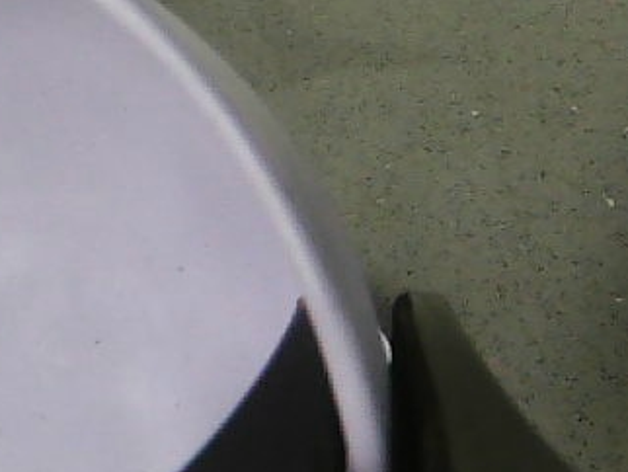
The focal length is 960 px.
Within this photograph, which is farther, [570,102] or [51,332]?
[570,102]

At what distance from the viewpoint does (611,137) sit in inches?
21.17

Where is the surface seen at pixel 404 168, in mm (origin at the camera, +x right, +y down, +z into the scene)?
(54, -39, 567)

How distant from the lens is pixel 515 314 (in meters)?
0.493

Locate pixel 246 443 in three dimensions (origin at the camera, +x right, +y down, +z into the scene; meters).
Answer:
(-0.006, 0.017, 0.085)

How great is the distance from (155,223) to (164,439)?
0.115 ft

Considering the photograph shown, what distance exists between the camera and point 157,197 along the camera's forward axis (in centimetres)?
14.8

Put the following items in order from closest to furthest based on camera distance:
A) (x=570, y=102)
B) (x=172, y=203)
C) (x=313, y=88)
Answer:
1. (x=172, y=203)
2. (x=570, y=102)
3. (x=313, y=88)

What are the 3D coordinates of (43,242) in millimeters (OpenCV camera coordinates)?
(-44, 1, 162)

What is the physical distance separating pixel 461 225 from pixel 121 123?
1.327 feet

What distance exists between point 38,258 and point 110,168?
0.024 metres

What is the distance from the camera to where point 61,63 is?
0.141 metres

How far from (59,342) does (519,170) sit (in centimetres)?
41.3

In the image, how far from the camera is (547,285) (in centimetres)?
49.7

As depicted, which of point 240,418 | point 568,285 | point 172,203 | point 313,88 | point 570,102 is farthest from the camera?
point 313,88

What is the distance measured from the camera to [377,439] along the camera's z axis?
91 mm

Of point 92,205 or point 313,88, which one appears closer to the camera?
point 92,205

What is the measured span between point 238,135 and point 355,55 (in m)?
0.547

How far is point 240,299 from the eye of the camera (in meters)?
0.144

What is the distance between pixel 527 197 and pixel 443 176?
5.1 cm

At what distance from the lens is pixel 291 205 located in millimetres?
97

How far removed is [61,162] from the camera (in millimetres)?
154

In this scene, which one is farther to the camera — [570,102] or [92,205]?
[570,102]
